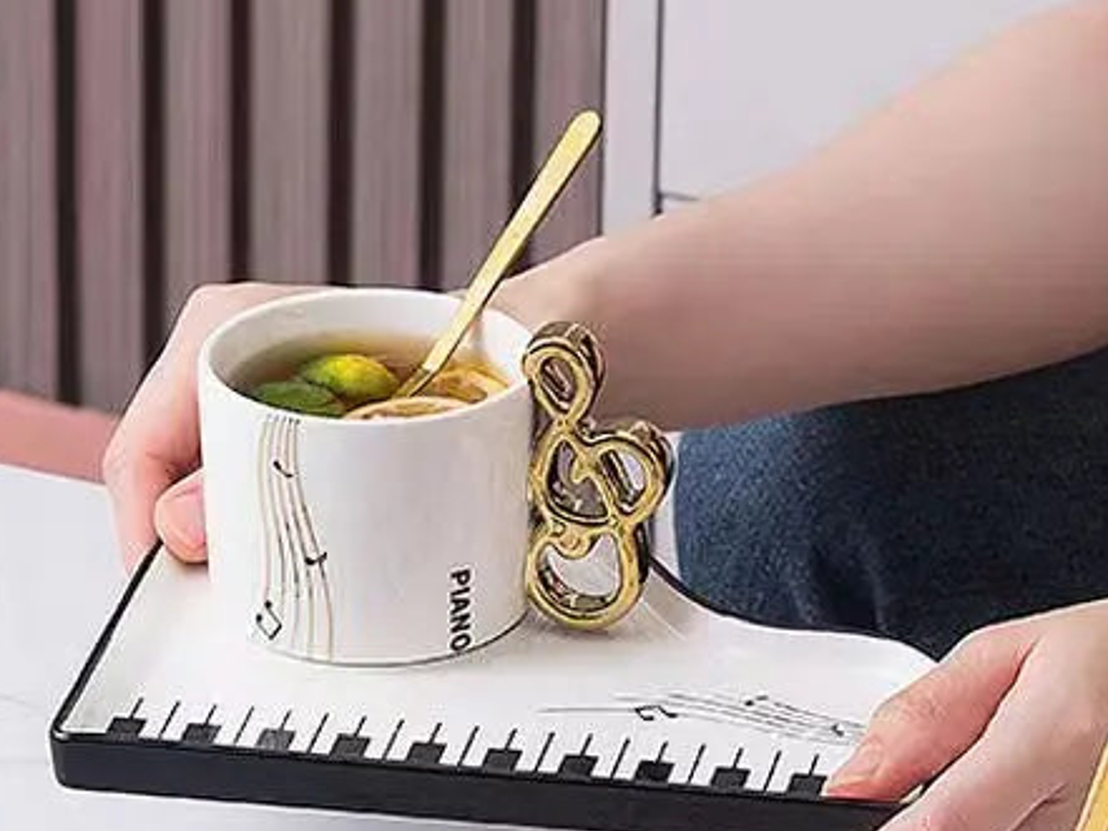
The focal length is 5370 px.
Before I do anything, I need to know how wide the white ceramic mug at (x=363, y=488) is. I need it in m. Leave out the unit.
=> 0.10
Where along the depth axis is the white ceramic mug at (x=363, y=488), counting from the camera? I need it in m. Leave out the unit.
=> 1.37
